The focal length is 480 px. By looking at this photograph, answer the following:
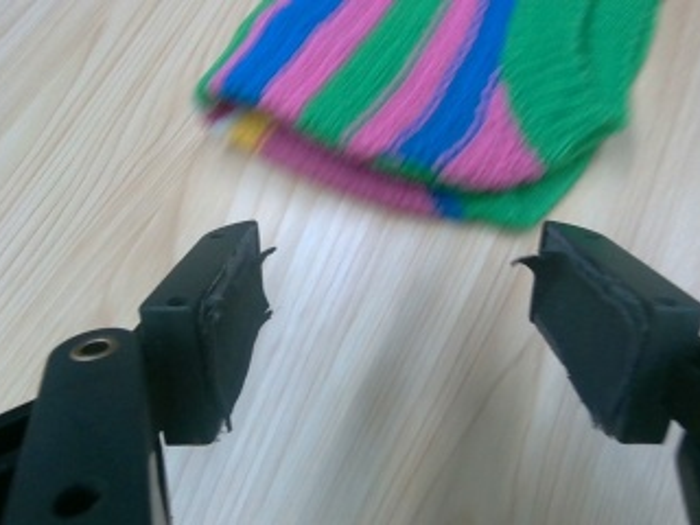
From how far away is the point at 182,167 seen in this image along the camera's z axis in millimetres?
181

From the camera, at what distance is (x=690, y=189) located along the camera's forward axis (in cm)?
13.4

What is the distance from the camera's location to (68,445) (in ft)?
0.183

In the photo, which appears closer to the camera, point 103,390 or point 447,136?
point 103,390

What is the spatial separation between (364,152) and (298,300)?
51mm

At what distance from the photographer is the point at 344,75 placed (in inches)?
6.41

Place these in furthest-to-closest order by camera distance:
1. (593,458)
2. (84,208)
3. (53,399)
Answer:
(84,208) → (593,458) → (53,399)

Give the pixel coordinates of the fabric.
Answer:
[427, 99]

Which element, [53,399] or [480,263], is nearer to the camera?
[53,399]

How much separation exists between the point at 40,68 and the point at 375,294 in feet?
0.661

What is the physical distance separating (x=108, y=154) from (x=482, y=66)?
14.7 centimetres

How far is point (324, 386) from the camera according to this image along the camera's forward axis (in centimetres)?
13.5

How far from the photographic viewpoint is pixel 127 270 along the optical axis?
16.7 cm

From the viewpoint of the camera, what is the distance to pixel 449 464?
0.120 m

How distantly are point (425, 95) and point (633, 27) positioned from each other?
0.249 feet

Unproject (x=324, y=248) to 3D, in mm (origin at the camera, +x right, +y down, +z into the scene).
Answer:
(-8, -5, 152)

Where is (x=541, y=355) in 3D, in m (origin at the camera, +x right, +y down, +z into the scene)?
(0.051, 0.025, 0.125)

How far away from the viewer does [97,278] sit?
168mm
